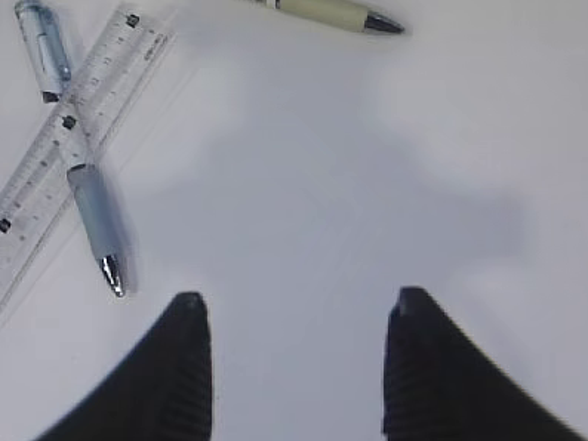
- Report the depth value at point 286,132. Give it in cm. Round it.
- 30 centimetres.
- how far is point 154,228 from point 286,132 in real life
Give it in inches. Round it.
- 3 inches.
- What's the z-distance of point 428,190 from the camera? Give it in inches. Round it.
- 11 inches.
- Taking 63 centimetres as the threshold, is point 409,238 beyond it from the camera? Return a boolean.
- False
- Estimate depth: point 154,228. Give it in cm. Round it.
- 30 centimetres.
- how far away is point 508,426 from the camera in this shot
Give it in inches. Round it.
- 3 inches.
